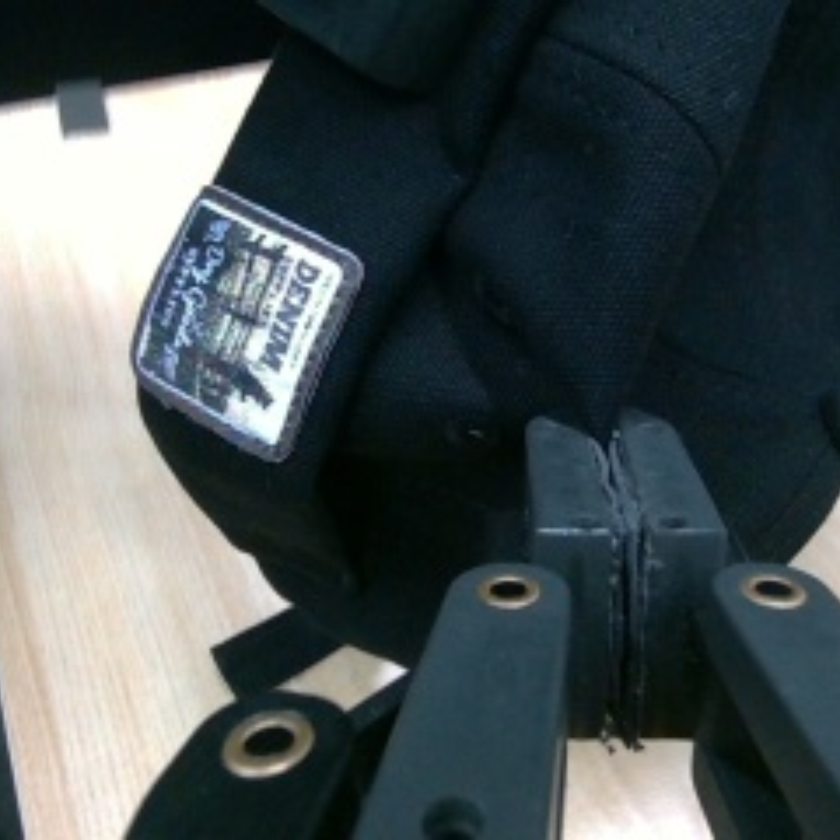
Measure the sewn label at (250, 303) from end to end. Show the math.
True size ≈ 3.3 cm
Edge pixels: (196, 418), (290, 222)
Apparent size = √((290 − 196)² + (418 − 222)²) = 217 px
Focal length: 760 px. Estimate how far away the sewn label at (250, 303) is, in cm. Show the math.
Depth = focal length × true size ÷ apparent size = 760 × 3.3 ÷ 217 = 11.6 cm
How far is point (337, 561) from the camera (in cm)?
13.0
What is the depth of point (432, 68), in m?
0.09
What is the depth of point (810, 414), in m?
0.15
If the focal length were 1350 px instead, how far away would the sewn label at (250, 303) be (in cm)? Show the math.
Depth = focal length × true size ÷ apparent size = 1350 × 3.3 ÷ 217 = 20.5 cm
